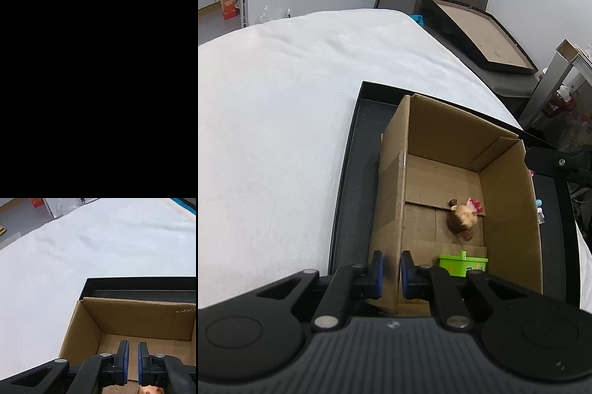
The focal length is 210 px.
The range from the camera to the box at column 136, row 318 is 28.0 centimeters.
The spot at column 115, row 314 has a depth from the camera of 28.7 centimeters.
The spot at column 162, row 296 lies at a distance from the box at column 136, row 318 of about 9.9 centimeters.
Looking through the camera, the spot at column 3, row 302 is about 51.0 centimeters away.
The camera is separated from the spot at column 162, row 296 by 35.2 centimeters.
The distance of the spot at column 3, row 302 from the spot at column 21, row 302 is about 6.8 centimeters.
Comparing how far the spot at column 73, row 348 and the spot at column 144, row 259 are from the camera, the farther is the spot at column 144, row 259.
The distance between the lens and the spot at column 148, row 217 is 51.9 centimeters.
